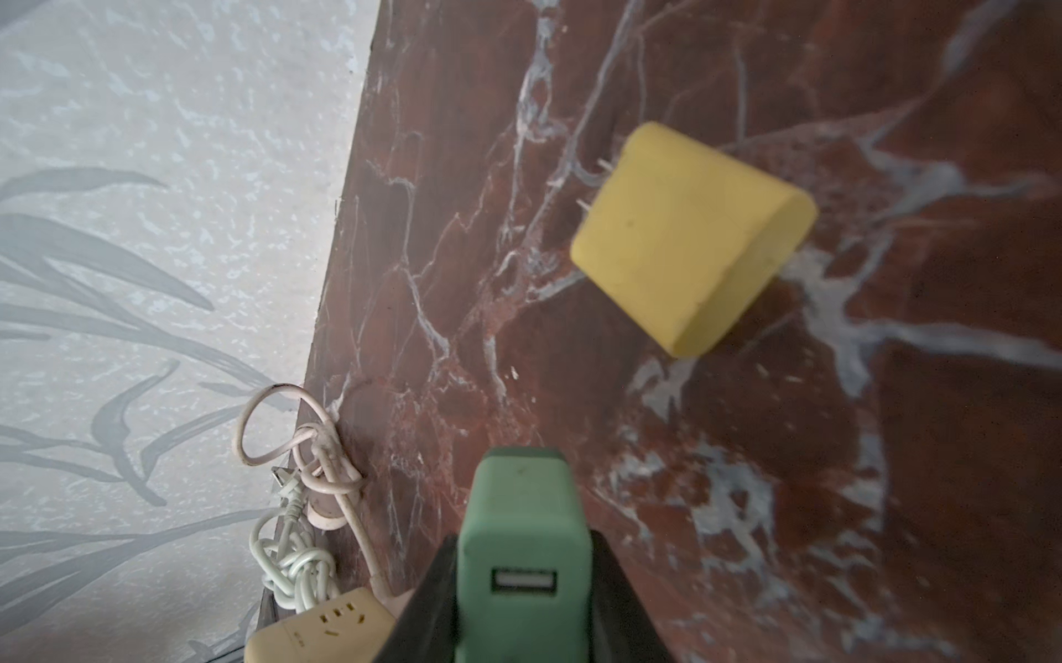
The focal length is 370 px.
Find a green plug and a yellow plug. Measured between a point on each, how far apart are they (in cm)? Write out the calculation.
Green plug: pixel (525, 548), depth ≈ 7.0 cm
Yellow plug: pixel (695, 226), depth ≈ 8.5 cm
Gap in the image plane ≈ 7.2 cm
Depth gap = 8.5 - 7.0 = 1.5 cm
Straight-line distance = √(gap in the image plane² + depth gap²) = √(7.2² + 1.5²) = 7.4 cm
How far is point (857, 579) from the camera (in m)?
0.08
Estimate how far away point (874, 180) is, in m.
0.08
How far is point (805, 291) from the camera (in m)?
0.09
